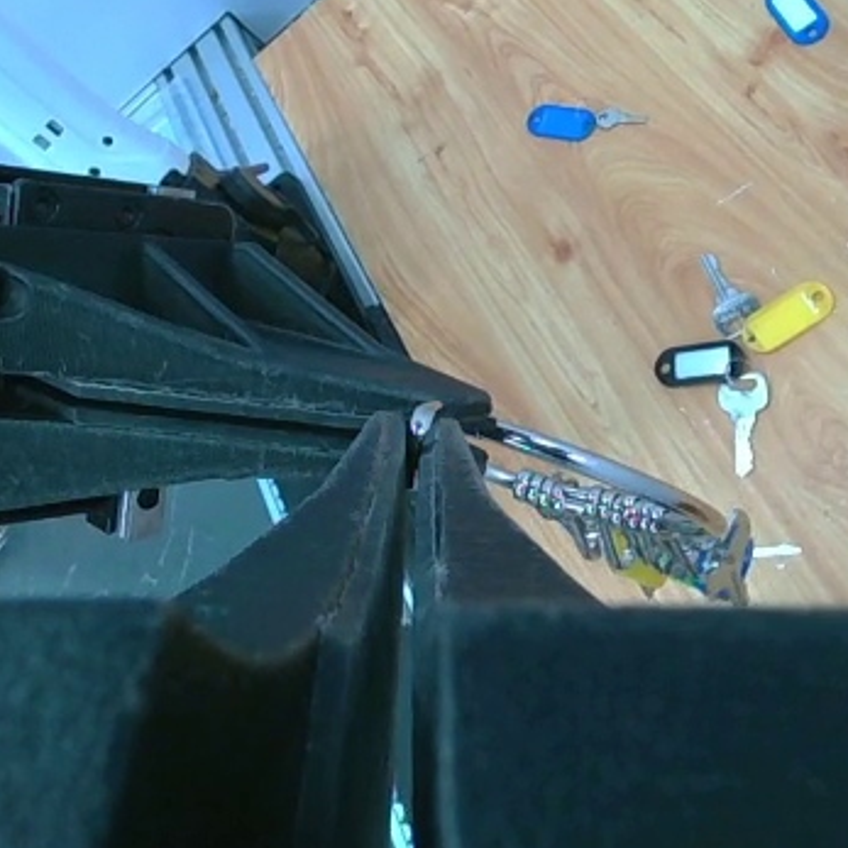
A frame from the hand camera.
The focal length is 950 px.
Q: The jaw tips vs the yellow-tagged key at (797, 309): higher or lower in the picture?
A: lower
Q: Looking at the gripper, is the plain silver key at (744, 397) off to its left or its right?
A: right
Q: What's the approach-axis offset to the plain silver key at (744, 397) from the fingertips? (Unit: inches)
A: 8
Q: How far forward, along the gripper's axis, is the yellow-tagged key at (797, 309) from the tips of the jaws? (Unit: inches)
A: 9
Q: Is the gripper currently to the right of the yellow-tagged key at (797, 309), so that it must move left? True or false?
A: false
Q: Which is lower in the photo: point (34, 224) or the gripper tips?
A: the gripper tips
